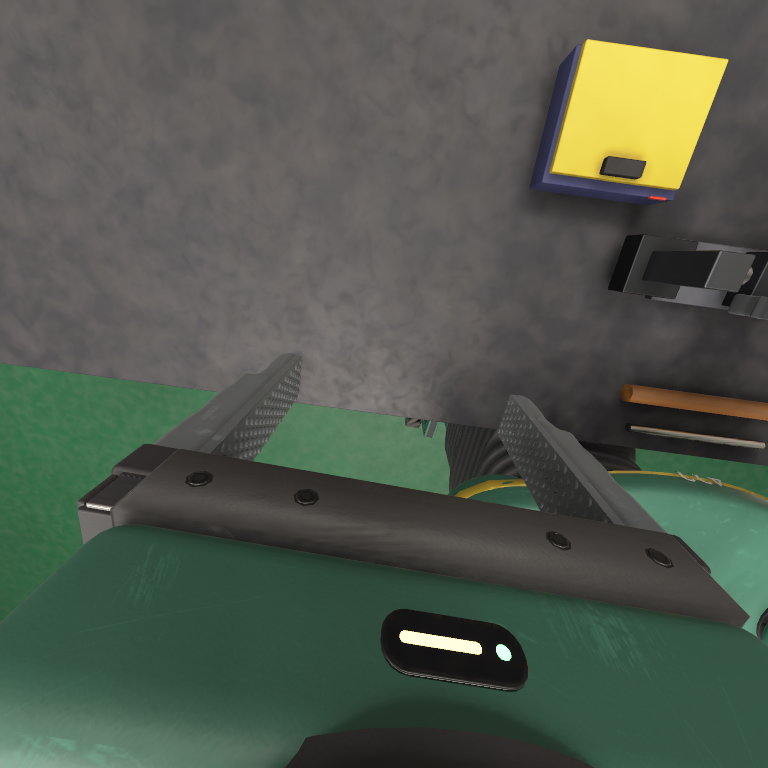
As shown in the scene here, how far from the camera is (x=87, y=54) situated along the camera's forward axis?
421 mm

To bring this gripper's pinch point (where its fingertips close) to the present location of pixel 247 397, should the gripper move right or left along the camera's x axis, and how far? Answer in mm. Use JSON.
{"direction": "left", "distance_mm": 59}

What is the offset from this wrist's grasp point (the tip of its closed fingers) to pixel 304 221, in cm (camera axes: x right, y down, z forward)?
(-12.0, -23.2, 29.2)

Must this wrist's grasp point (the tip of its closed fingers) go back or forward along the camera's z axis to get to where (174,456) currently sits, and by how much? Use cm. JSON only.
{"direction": "back", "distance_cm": 11.5}

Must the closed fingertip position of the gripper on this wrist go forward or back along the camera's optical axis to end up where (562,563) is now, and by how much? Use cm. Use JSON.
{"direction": "back", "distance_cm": 12.3}

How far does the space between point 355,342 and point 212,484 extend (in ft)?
1.569

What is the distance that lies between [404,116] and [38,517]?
2.581 metres

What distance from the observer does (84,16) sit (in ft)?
1.339

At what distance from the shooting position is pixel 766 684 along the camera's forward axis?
4.8 centimetres

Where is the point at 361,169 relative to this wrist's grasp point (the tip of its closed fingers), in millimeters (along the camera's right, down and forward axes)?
(-40, -288, 267)

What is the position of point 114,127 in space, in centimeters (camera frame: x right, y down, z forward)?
(-35.0, -33.4, 44.7)

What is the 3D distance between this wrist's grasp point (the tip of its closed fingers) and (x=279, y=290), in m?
0.395

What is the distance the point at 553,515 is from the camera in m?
0.075

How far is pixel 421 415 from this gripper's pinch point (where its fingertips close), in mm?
397

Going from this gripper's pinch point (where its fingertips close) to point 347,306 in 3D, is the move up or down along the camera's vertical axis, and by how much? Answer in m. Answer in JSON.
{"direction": "up", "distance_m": 0.123}

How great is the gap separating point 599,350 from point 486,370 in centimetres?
17.0

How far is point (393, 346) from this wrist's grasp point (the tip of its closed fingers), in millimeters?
356

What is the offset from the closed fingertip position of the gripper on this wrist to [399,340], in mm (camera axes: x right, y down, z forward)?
(14, -73, 347)

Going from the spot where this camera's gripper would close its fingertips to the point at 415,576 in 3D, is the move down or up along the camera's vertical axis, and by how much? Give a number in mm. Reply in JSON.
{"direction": "down", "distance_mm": 24}

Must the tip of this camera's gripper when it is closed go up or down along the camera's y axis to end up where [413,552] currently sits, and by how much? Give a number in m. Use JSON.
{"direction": "down", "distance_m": 0.023}
